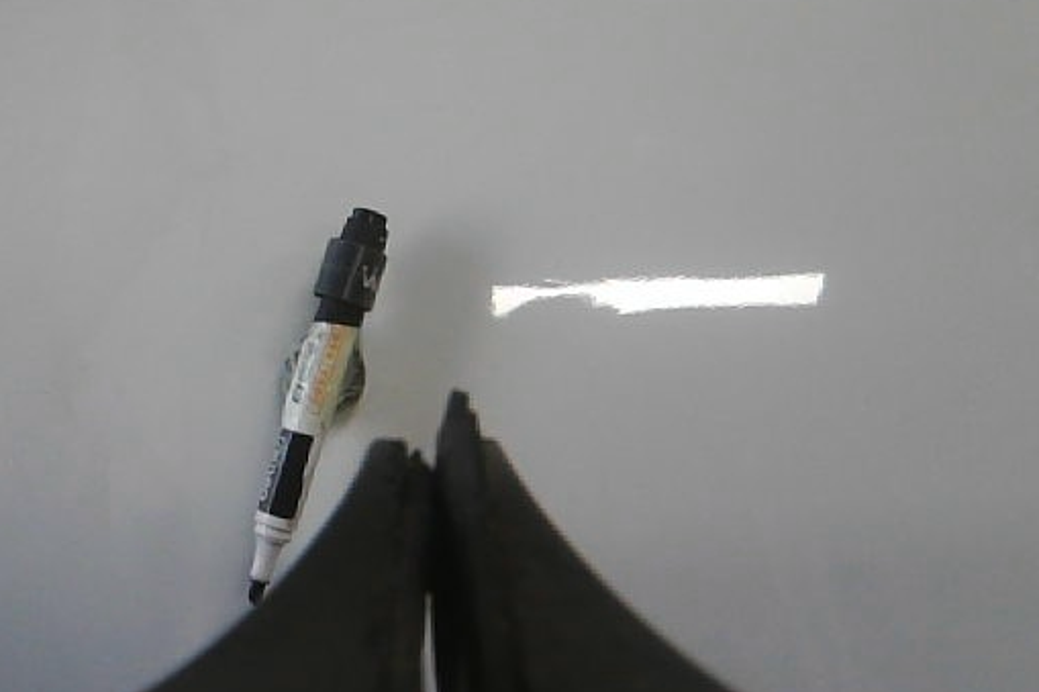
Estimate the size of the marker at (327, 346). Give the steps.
Real span: about 14.3 cm
Edges: (250, 598), (370, 210)
Apparent span = sqrt((370 - 250)^2 + (598 - 210)^2) = 406 px
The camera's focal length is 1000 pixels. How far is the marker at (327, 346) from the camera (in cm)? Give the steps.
Distance = focal length * real span / apparent span = 1000 * 14.3 / 406 = 35.2 cm
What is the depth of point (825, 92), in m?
0.380
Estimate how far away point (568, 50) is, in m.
0.383
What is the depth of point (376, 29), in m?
0.383
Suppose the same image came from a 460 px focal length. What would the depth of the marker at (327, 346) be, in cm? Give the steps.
Distance = focal length * real span / apparent span = 460 * 14.3 / 406 = 16.2 cm
